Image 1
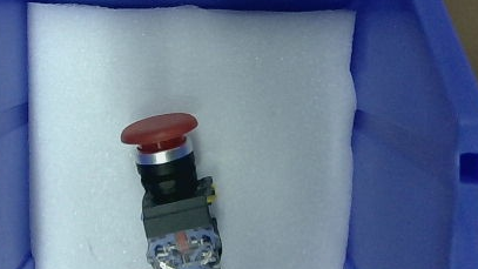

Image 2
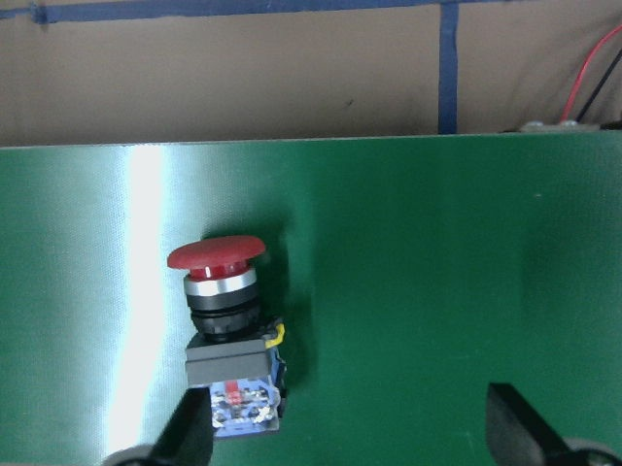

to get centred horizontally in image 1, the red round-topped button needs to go right.
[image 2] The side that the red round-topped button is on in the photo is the left.
